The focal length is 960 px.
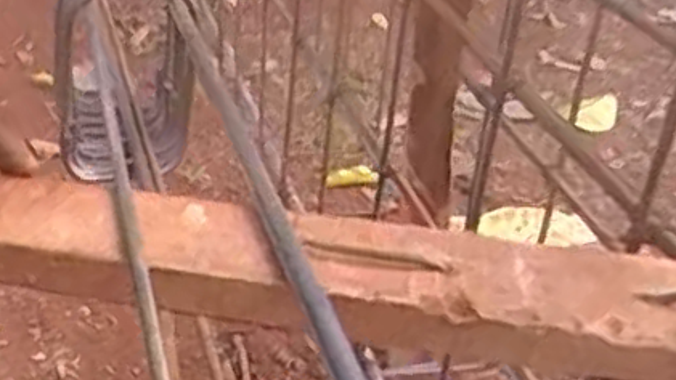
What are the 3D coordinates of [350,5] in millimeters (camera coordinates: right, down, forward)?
(15, -275, 1484)

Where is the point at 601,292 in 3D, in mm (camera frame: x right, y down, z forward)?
(91, 37, 357)

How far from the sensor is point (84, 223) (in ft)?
1.18

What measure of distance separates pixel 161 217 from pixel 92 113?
374mm

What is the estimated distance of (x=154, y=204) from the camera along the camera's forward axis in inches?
14.76

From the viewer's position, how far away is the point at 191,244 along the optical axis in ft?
1.16

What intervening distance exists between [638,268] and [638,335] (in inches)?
1.49

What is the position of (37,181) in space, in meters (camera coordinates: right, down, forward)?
(-0.124, -0.004, 0.385)

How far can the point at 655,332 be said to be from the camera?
0.34m

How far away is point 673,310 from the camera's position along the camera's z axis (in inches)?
13.84

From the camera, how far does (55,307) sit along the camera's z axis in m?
1.04

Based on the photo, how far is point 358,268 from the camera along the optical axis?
1.159 ft

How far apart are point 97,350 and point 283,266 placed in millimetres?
715

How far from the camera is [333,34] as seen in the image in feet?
5.08

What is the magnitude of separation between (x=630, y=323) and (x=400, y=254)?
0.265 feet

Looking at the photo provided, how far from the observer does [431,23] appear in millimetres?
940

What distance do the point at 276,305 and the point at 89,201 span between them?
0.09 m
